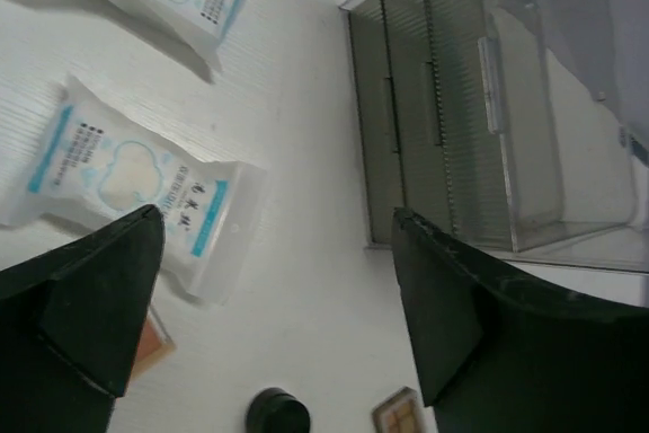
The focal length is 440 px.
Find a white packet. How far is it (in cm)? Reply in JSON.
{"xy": [98, 167], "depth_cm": 28.3}
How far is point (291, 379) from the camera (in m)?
0.387
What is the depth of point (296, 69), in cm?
42.2
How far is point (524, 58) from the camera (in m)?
0.350
